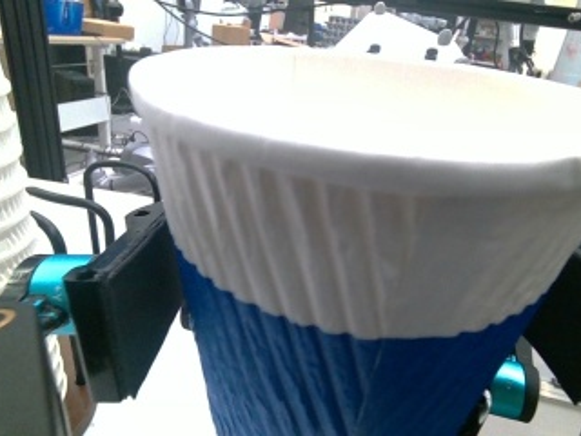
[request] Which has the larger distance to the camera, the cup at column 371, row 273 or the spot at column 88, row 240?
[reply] the spot at column 88, row 240
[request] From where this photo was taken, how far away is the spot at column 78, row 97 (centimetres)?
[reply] 238.6 cm
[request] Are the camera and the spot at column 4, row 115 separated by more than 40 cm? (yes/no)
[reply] no
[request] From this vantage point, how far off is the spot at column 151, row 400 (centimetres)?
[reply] 27.7 cm
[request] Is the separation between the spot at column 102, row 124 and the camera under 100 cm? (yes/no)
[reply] no
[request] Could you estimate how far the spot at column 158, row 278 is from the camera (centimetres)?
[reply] 7.9 cm
